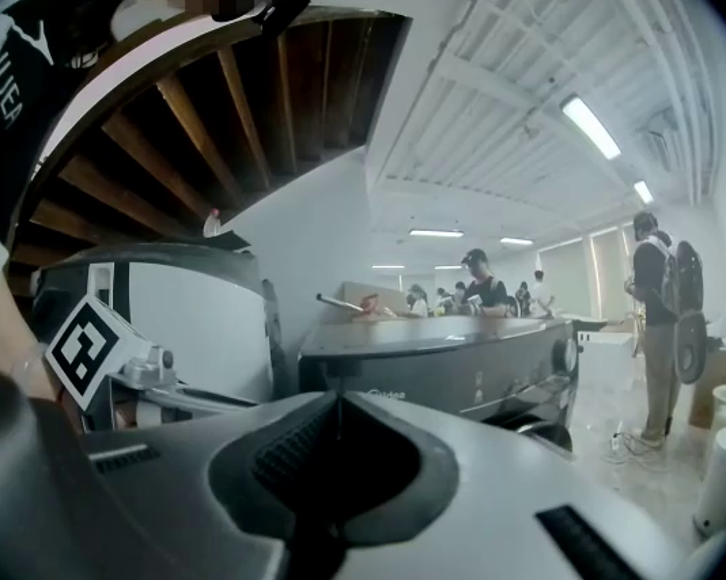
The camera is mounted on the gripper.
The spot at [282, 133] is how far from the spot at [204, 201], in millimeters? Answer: I'd say 757 mm.
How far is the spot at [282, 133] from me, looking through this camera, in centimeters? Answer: The spot at [282, 133] sits about 112.5 cm away.
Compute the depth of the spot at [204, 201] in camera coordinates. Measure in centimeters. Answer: About 120.1 cm.
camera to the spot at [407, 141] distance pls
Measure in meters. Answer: Its depth is about 1.865 m.
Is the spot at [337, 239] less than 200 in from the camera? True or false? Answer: True.
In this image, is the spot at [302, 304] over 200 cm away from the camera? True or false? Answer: False.
